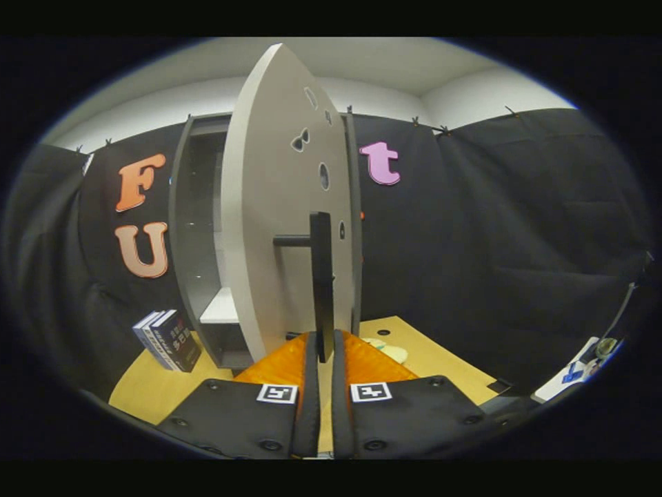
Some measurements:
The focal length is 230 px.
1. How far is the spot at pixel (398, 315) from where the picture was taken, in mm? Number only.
1113
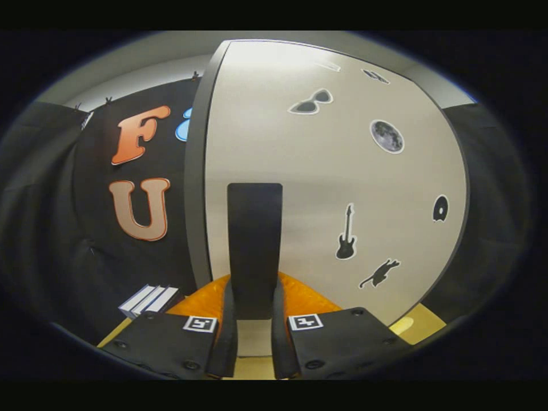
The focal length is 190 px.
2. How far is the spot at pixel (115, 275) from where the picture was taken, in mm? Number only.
556
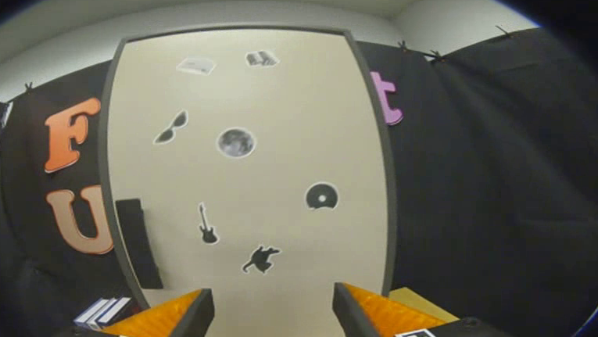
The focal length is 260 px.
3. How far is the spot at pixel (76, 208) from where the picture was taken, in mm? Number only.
599
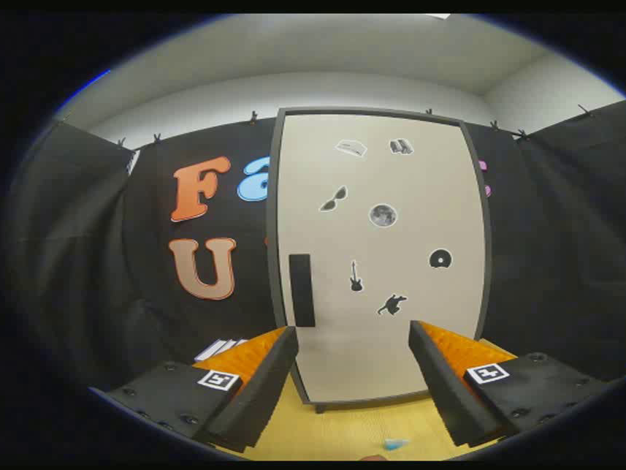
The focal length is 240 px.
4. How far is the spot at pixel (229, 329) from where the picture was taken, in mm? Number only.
821
